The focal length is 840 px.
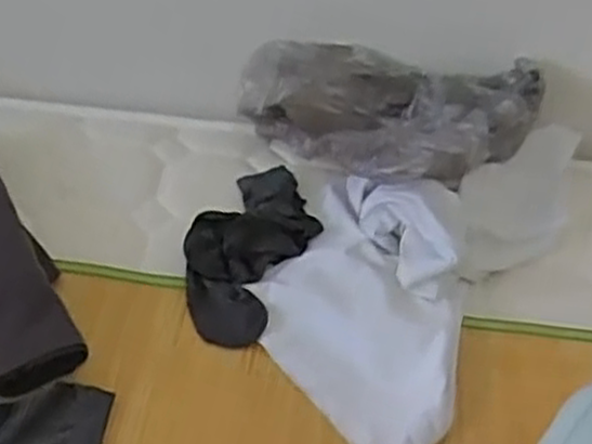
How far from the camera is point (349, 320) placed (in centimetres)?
85.5

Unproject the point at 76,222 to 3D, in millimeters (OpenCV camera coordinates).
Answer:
(-259, 1, 981)

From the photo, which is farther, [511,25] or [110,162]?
[110,162]

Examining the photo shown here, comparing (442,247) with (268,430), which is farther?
(442,247)

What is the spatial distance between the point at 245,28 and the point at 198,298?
412mm

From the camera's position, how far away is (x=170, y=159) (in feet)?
3.452

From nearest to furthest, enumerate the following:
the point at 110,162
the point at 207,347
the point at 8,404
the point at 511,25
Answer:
the point at 8,404
the point at 207,347
the point at 511,25
the point at 110,162

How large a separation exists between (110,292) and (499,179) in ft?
1.582

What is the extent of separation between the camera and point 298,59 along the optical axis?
102.3 centimetres

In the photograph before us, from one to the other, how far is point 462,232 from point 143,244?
1.181ft

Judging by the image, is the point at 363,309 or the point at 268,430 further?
the point at 363,309

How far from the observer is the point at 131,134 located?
106.9cm

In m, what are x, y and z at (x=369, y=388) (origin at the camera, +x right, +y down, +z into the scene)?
(0.071, 0.161, 0.816)

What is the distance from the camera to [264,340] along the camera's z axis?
0.845 m

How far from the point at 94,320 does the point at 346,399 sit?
0.845 ft

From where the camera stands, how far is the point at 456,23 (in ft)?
3.042

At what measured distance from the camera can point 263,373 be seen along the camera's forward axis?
2.676 ft

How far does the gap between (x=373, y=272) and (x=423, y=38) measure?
0.946ft

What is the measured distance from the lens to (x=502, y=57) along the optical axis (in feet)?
3.388

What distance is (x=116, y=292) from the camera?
858 millimetres

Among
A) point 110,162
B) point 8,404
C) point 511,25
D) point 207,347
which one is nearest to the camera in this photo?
point 8,404

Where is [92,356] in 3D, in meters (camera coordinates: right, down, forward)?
(-0.192, 0.128, 0.784)

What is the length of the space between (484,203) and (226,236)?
0.982 feet
